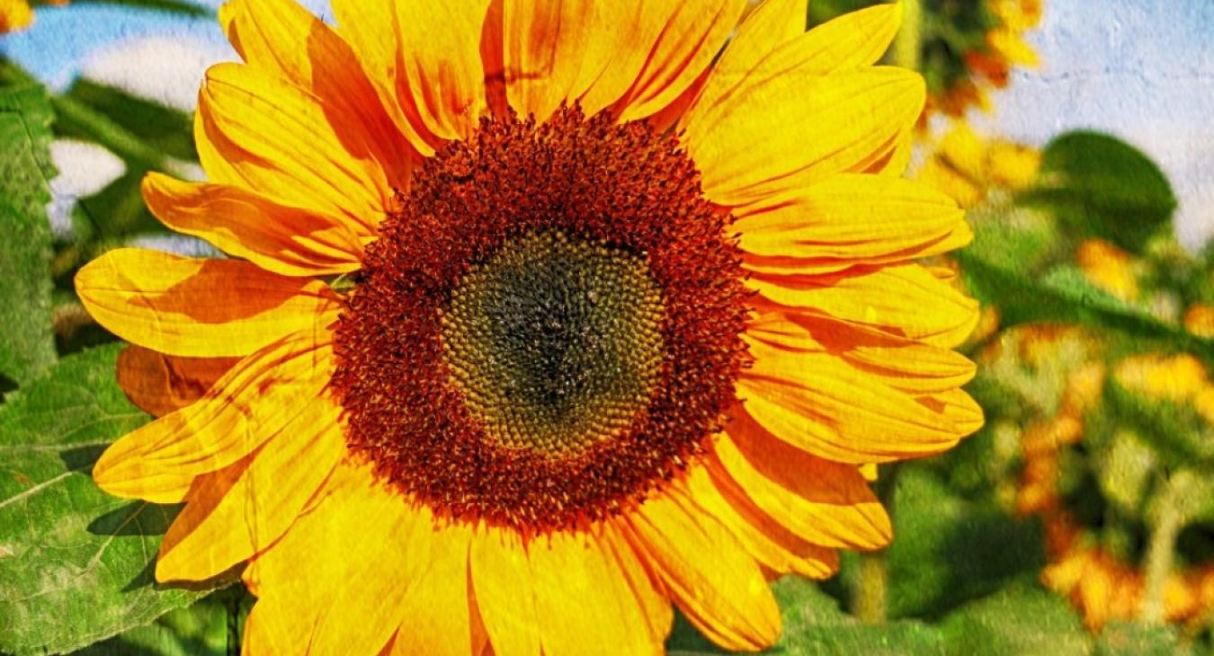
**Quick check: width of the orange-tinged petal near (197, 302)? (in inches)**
approximately 0.9 inches

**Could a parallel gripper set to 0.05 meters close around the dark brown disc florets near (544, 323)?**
no

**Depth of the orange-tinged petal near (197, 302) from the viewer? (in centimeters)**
approximately 56.0 centimeters

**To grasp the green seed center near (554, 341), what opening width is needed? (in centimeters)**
approximately 5.6 centimeters

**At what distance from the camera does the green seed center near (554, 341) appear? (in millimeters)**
approximately 569 millimeters

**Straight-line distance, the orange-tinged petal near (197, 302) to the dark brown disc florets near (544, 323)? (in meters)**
approximately 0.087 meters

